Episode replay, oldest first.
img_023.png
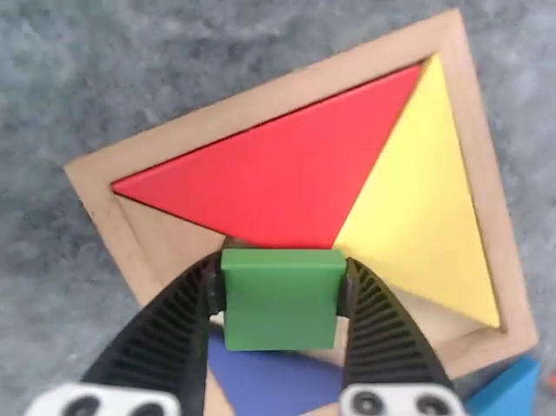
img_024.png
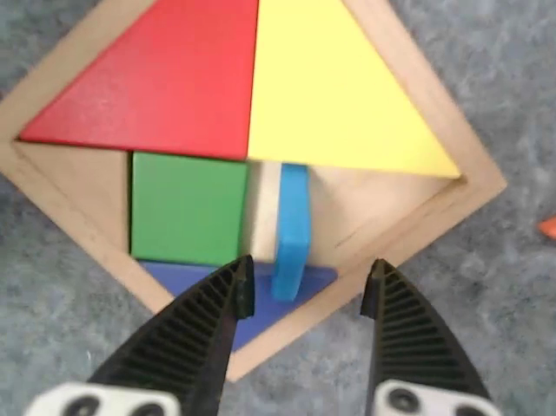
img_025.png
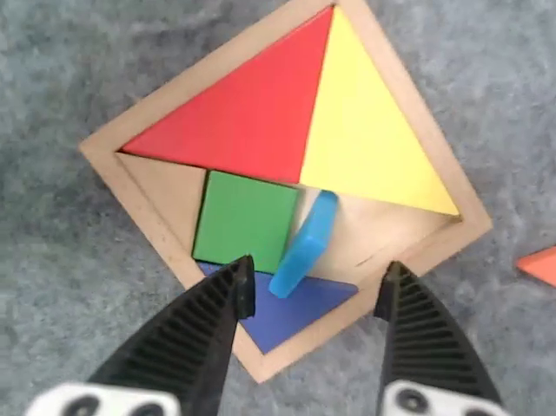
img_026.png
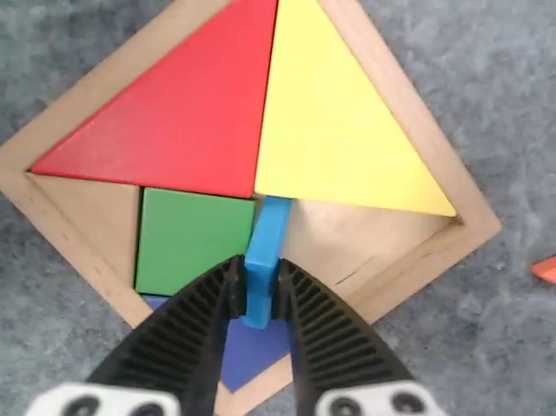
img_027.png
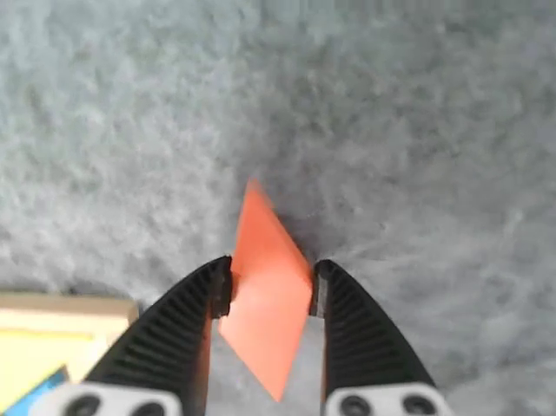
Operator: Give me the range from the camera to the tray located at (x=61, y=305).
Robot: 0.136 m
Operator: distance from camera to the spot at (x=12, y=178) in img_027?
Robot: 0.121 m
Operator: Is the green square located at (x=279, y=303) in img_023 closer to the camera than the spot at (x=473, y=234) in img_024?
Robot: yes
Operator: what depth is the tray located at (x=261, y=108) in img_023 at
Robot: 0.112 m
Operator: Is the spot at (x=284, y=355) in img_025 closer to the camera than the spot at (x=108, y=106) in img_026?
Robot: no
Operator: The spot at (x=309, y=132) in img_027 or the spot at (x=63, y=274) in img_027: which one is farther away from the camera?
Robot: the spot at (x=63, y=274) in img_027
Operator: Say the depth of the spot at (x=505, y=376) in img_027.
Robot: 0.153 m
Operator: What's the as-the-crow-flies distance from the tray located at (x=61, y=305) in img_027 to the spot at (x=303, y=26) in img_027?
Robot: 0.120 m
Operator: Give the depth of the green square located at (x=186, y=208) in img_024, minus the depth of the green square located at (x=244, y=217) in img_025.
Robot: -0.029 m
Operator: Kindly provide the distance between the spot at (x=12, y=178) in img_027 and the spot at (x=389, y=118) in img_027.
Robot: 0.114 m
